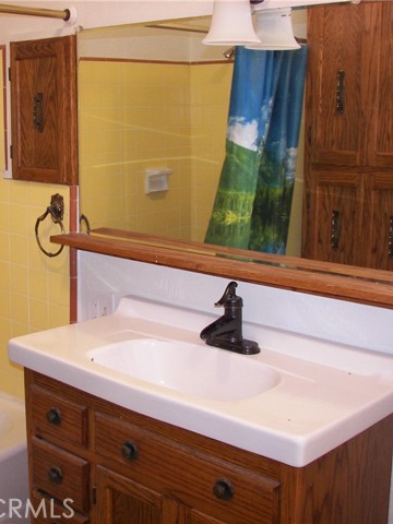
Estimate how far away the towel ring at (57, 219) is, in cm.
250.5
